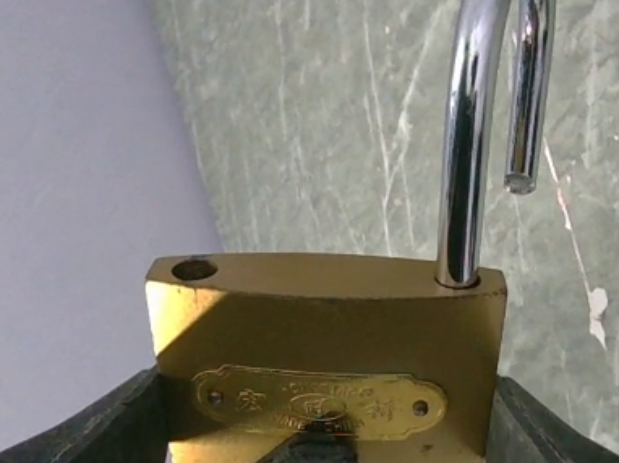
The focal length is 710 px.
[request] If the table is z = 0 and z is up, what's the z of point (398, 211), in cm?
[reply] 0.0
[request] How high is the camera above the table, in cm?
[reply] 28.4
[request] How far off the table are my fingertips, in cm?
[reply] 22.1
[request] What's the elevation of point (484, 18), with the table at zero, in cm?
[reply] 20.3
